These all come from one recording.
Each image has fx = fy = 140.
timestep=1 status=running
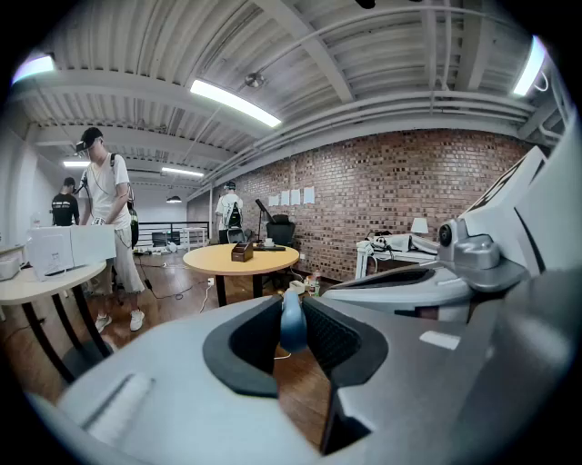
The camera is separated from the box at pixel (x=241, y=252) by 1.0 meters.
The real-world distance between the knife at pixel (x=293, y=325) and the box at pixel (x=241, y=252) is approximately 0.9 meters.
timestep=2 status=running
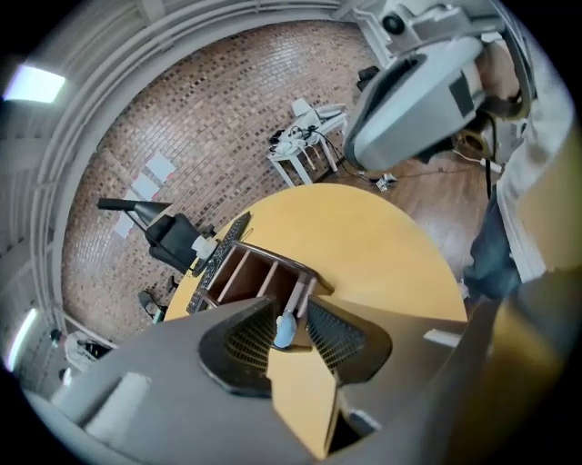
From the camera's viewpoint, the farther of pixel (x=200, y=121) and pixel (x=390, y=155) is pixel (x=200, y=121).
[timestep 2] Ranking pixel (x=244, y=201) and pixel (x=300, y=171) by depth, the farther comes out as pixel (x=244, y=201).
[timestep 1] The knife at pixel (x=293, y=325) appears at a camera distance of 0.1 meters.
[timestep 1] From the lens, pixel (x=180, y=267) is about 2.6 meters away.
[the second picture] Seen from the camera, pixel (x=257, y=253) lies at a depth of 0.2 meters.
